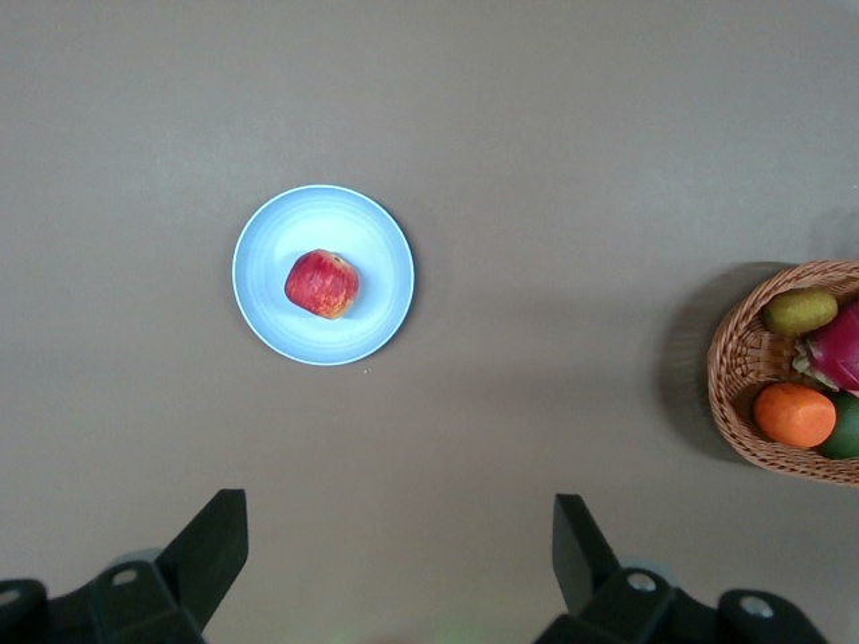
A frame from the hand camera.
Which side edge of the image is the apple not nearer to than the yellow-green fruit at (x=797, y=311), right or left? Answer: right
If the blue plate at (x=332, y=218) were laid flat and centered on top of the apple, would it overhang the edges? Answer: yes
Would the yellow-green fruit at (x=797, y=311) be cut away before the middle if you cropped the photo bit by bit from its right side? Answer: yes
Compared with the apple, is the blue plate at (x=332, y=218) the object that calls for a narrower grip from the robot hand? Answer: no
